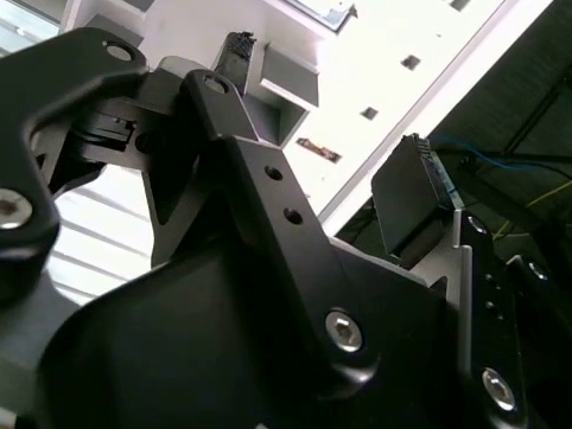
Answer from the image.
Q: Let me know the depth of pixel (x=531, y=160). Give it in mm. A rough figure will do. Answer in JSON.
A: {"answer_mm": 1074}
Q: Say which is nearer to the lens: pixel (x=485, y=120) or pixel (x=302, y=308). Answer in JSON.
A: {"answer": "pixel (x=302, y=308)"}
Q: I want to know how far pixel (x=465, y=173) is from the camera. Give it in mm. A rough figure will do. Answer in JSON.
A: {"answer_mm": 1293}
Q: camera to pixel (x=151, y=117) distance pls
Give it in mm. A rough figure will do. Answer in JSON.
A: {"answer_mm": 103}
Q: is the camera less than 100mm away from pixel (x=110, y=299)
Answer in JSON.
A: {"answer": true}
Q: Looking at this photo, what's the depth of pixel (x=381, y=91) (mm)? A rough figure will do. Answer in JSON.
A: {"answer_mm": 281}
